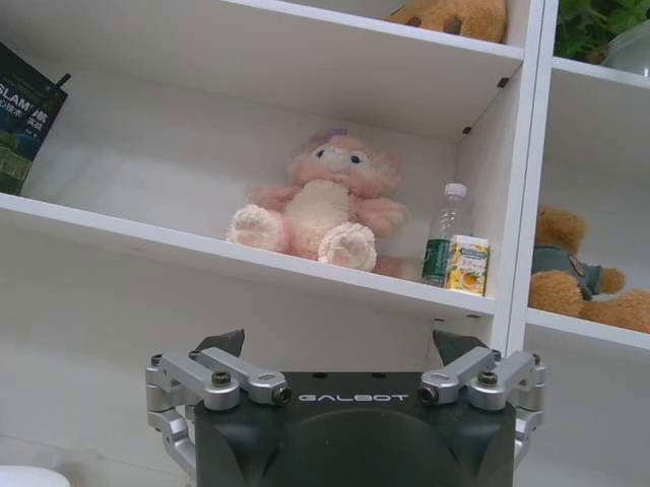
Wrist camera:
Is pixel (363, 84) nearer than 100 cm to the camera or not? (Y/N)
Y

Is pixel (526, 323) more distant from the camera than 20 cm? (Y/N)
Y

Find the depth of pixel (360, 217).
Somewhere near 59.8 cm.

Tell me: pixel (633, 446) or pixel (51, 67), which is nearer the camera?
Pixel (633, 446) is closer to the camera.

How far is pixel (303, 165) from where the picture was taken?
Close to 64.2 cm.

If I drew a straight line from pixel (363, 84) to pixel (368, 130), how long would it be?
The distance is about 12.0 cm.

Tell me how far into the scene pixel (368, 130) sits, measured from the camera.
I'd say 75.6 cm.

